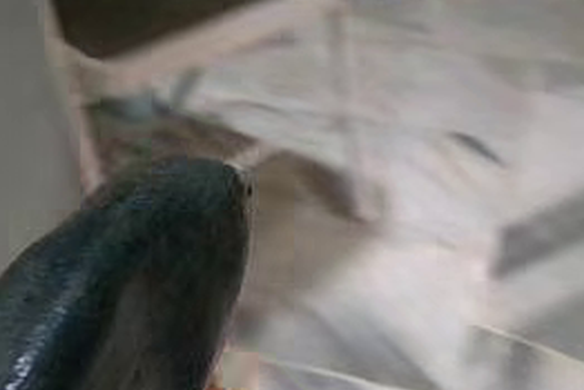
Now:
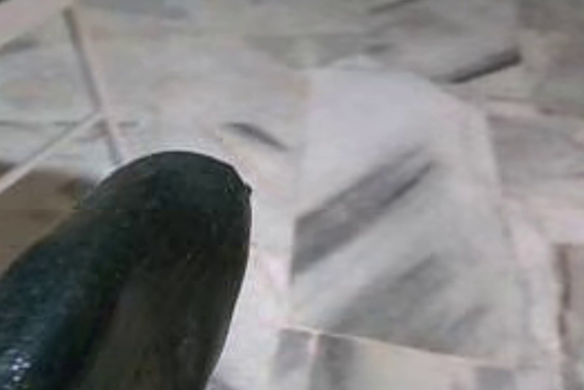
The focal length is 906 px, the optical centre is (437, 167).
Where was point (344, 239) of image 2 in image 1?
[543, 254]
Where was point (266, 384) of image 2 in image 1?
[453, 373]
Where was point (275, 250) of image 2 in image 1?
[479, 254]
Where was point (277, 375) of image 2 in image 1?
[464, 366]
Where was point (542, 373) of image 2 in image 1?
out of view
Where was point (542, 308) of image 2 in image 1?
out of view
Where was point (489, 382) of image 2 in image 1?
out of view
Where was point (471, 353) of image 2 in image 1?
out of view
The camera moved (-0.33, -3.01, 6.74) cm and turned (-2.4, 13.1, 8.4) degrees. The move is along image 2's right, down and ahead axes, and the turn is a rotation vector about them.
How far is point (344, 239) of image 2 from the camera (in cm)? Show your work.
Same point in image 1: (543, 254)
Lens distortion: small
With the camera's turn undone = (543, 254) rotated by (2.4, -13.1, -8.4) degrees = (344, 215)
Shift in y = 215 - 239 = -24 px
Pixels from centre = 215 - 167 = 48 px
Depth = (focal length * move down - pixels from centre * move ahead) / shift = (906 * (-3.01) - 48 * 6.74) / (-24) = (-2727.06 - 323.52) / (-24) = -3050.58 / (-24) = 127.1 cm
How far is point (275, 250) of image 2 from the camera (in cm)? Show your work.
Same point in image 1: (479, 254)
Lens distortion: small
With the camera's turn undone = (479, 254) rotated by (2.4, -13.1, -8.4) degrees = (281, 225)
Shift in y = 225 - 250 = -25 px
Pixels from centre = 225 - 167 = 58 px
Depth = (focal length * move down - pixels from centre * move ahead) / shift = (906 * (-3.01) - 58 * 6.74) / (-25) = (-2727.06 - 390.92) / (-25) = -3117.98 / (-25) = 124.7 cm
